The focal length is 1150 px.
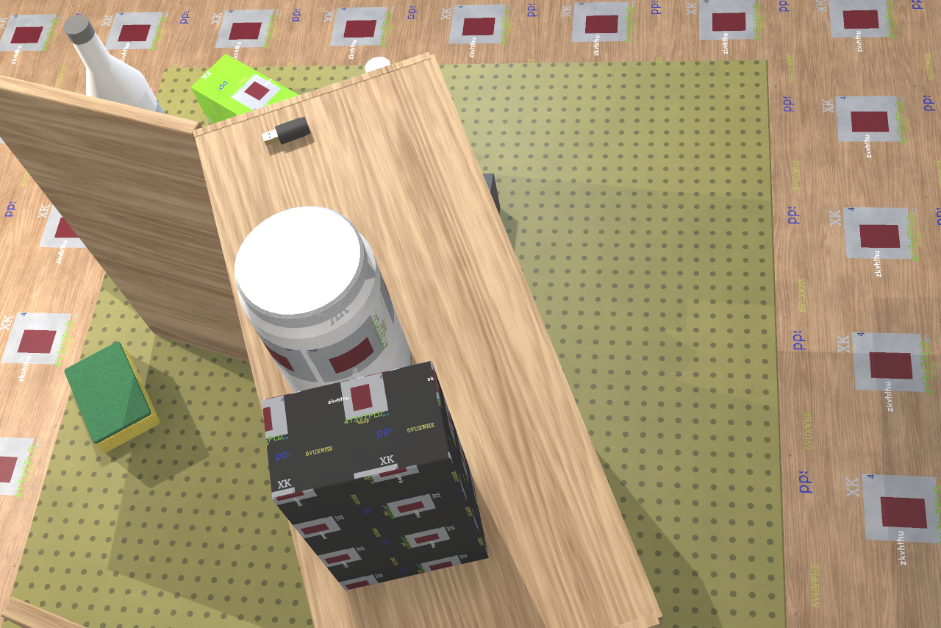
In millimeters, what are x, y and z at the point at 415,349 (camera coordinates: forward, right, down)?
(823, -39, 26)

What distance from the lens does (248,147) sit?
3.072 feet

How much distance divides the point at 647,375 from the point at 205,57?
1.700 metres

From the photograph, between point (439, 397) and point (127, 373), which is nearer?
point (439, 397)

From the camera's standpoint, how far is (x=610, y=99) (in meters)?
1.531

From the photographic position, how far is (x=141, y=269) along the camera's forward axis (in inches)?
49.67

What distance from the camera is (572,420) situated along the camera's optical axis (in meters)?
0.780

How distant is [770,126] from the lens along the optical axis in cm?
235.4

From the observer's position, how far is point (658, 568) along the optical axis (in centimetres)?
121.4

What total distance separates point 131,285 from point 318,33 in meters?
1.467

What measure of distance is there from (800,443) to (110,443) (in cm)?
120.3

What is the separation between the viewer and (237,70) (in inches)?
60.79

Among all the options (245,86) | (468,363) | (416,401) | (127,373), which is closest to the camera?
(416,401)

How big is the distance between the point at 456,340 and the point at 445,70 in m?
0.850

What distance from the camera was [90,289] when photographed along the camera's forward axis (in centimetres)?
237.8

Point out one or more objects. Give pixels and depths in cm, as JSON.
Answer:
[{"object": "box", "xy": [375, 476], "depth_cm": 59.5}, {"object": "plug", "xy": [287, 131], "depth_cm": 92.3}]

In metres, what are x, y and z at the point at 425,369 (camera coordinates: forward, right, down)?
(0.621, -0.024, 0.030)

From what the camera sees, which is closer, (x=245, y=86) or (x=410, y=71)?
(x=410, y=71)
